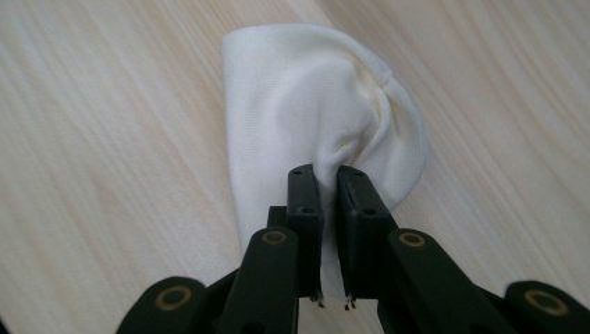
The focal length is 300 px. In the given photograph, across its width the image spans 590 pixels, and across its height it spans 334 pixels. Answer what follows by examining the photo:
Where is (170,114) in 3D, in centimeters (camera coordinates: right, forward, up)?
(-5.8, 14.0, 2.4)

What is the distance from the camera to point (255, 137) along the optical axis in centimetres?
10.7

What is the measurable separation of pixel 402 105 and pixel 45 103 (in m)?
0.157

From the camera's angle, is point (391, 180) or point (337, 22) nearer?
point (391, 180)

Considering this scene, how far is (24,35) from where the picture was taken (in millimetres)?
140

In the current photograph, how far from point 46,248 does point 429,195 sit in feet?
0.586

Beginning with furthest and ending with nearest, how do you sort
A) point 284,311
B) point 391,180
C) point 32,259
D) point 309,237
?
point 32,259 → point 391,180 → point 309,237 → point 284,311

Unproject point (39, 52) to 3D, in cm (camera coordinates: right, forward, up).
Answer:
(-11.9, 14.0, 5.3)

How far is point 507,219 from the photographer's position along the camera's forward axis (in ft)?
0.466

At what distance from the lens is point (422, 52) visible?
144 mm

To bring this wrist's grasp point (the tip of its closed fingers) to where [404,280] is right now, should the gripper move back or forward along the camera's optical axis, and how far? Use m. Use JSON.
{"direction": "back", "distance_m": 0.054}

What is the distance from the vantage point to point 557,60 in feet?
0.478

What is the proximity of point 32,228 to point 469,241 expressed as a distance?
0.202 m

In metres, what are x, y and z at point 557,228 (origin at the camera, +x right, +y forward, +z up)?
(0.125, 0.142, -0.029)

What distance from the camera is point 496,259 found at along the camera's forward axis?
141 mm

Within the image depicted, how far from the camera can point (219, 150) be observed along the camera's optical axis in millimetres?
140

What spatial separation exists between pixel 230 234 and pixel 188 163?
1.50 inches

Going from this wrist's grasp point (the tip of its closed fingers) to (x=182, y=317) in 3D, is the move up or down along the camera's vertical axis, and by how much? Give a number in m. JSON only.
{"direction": "down", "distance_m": 0.018}

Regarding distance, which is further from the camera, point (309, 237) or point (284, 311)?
point (309, 237)

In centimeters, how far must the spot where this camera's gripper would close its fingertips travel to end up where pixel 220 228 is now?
5.5

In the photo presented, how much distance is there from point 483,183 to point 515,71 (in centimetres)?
5.6

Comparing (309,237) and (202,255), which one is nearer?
(309,237)

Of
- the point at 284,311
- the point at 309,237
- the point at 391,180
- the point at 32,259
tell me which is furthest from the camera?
the point at 32,259

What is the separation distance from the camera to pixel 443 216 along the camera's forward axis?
0.142 m

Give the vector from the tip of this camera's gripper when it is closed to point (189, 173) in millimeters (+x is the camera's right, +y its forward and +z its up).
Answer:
(-57, 27, 4)

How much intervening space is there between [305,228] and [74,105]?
132mm

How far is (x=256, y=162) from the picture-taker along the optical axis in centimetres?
10.7
